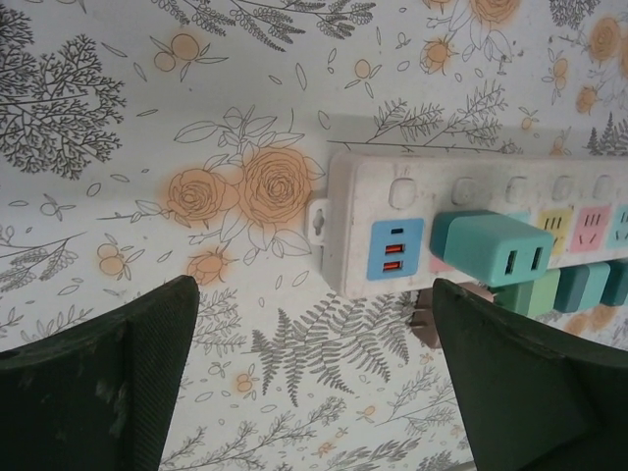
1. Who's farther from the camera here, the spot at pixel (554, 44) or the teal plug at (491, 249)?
Farther: the spot at pixel (554, 44)
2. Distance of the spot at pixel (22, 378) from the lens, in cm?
It's about 6.2 centimeters away.
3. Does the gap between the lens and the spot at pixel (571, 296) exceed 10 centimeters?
yes
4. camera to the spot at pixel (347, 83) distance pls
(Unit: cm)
20.3 centimeters.
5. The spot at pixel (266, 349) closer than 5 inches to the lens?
no
